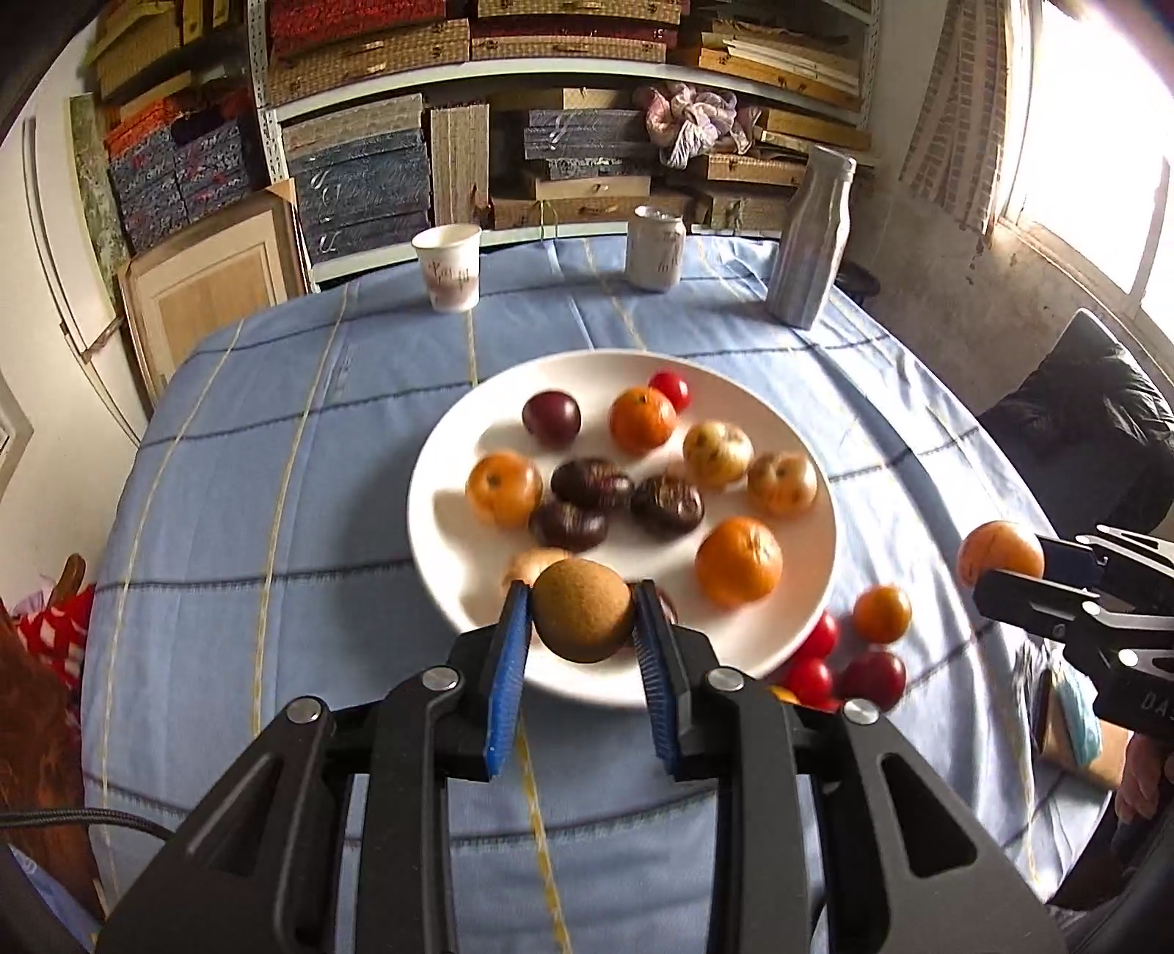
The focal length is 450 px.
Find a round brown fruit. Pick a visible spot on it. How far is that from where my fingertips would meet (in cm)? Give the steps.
Where the fingertips would meet: at (579, 601), depth ≈ 13.1 cm
Round brown fruit: at (584, 610), depth ≈ 10.7 cm
Ahead = object depth − fingertip depth = 10.7 − 13.1 = -2.4 cm
Right of the fingertips ≈ 0.1 cm
Down from the fingertips ≈ -0.4 cm
Straight-line distance = √(ahead² + right² + down²) = √((-2.4)² + 0.1² + (-0.4)²) = 2.4 cm
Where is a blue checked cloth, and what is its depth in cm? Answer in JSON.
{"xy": [294, 478], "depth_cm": 29.3}
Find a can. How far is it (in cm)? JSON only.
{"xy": [655, 246], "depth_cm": 43.3}
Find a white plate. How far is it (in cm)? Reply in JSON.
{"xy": [441, 529], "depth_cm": 24.3}
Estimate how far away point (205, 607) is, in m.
0.219
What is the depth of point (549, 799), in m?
0.176
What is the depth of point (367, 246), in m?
1.070
